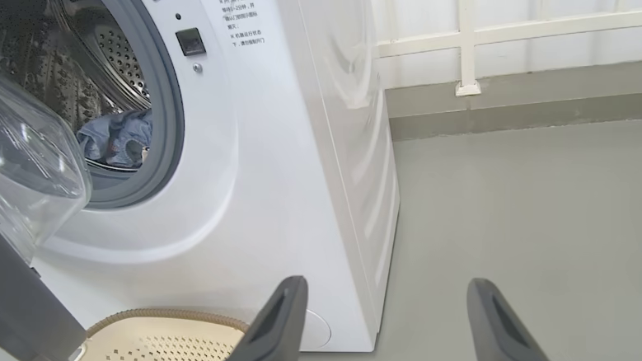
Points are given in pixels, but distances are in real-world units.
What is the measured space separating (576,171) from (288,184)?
71.6cm

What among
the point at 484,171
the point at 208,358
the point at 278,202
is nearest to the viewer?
the point at 278,202

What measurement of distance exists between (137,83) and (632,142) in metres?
1.055

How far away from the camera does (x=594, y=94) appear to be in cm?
96.1

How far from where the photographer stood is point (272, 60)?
1.194 ft

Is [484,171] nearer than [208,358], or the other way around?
[208,358]

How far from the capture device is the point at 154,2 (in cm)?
38.2

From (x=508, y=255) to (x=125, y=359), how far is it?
0.632m

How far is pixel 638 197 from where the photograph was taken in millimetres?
698

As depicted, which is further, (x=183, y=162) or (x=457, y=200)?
(x=457, y=200)

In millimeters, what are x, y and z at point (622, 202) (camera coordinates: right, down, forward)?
(577, 38, 697)

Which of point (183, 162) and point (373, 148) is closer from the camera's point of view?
point (183, 162)

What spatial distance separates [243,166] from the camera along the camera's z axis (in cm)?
42.8

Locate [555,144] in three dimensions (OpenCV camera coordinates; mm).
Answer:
(582, -93, 944)

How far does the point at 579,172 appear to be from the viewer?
81.9cm

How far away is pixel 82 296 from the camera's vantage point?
621 mm

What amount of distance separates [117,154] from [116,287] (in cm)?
18.5

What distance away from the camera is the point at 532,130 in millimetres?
1035

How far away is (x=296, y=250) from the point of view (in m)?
0.469

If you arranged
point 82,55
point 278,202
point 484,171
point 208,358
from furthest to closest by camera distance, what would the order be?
point 484,171, point 82,55, point 208,358, point 278,202

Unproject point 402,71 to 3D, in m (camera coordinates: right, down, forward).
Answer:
(0.245, -0.324, 1.208)

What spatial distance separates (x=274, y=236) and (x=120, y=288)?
0.272 metres

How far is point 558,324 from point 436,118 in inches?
26.99
